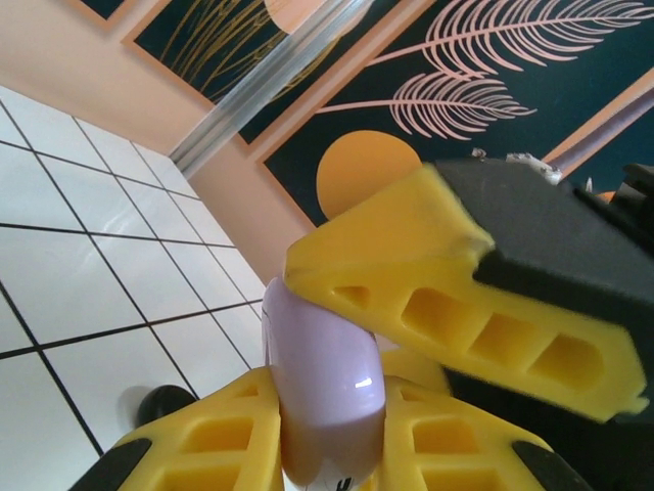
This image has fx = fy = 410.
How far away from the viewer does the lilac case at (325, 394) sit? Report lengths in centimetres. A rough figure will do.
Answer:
Approximately 7 centimetres.
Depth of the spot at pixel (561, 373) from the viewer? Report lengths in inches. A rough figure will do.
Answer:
Approximately 3 inches.
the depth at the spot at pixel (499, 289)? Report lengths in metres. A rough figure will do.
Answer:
Approximately 0.06 metres.
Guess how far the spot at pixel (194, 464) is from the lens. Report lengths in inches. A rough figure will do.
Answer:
Approximately 2 inches.
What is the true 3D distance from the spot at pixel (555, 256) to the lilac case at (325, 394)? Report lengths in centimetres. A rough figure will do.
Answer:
Approximately 4 centimetres.
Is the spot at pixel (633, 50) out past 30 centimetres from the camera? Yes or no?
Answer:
Yes.
